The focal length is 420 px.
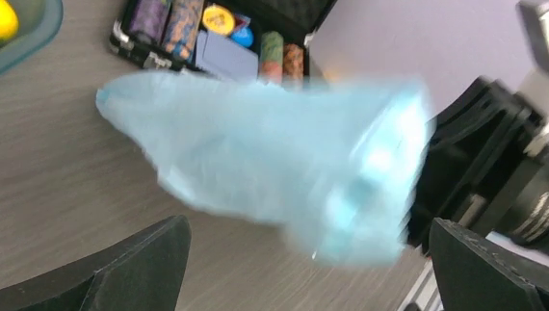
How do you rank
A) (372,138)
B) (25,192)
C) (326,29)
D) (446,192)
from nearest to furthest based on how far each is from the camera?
1. (372,138)
2. (446,192)
3. (25,192)
4. (326,29)

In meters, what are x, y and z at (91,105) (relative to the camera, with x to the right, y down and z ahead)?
(-0.204, -0.055, 0.491)

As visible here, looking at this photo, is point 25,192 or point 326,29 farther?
point 326,29

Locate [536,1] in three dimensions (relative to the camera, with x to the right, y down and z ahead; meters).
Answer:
(0.129, -0.076, 0.195)

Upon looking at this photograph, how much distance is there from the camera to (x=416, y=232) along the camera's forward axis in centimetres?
24.3

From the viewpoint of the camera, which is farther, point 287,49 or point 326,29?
point 326,29

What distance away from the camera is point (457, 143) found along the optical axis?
22.0 centimetres

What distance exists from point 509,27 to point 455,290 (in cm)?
64.0

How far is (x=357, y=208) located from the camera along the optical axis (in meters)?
0.162

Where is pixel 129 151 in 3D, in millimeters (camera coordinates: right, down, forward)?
(-162, -4, 488)

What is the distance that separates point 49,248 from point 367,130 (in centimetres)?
34.6

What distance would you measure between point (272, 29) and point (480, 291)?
0.680 m

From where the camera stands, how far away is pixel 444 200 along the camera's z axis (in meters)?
0.228

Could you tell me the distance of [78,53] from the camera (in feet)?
1.682

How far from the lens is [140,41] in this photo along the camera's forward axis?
0.525 meters

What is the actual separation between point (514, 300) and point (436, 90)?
699 millimetres

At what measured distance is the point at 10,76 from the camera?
1.481 feet

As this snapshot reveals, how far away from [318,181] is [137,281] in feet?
0.265

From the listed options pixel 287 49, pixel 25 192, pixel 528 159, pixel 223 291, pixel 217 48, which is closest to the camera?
pixel 528 159

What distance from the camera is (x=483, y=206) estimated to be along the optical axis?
21.4 centimetres

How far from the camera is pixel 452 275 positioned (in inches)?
4.77

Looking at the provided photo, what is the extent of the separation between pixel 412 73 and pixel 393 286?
1.237ft

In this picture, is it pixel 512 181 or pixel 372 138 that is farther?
pixel 512 181
